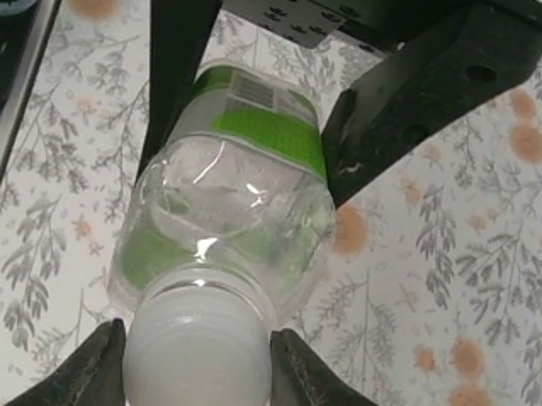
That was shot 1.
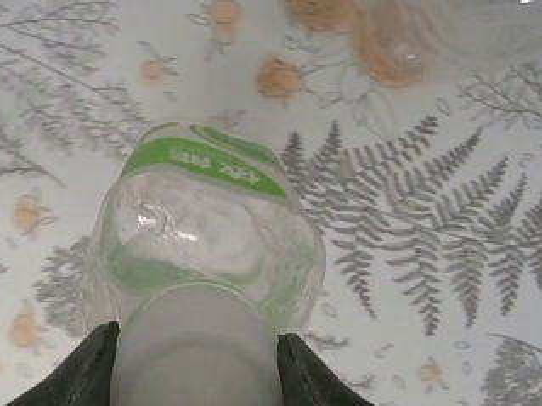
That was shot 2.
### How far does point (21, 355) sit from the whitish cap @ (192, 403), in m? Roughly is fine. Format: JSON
{"answer_m": 0.23}

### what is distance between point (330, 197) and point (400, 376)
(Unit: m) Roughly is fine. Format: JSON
{"answer_m": 0.10}

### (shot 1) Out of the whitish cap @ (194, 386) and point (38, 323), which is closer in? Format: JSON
{"answer": "whitish cap @ (194, 386)"}

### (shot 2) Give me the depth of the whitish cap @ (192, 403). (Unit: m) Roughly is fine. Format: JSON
{"answer_m": 0.12}

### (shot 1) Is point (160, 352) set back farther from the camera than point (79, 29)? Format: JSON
{"answer": false}

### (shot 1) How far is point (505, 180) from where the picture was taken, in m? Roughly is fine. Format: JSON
{"answer_m": 0.61}

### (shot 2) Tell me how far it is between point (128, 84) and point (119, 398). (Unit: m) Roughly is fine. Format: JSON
{"answer_m": 0.22}

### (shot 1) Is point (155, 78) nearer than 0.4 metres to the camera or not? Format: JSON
{"answer": true}

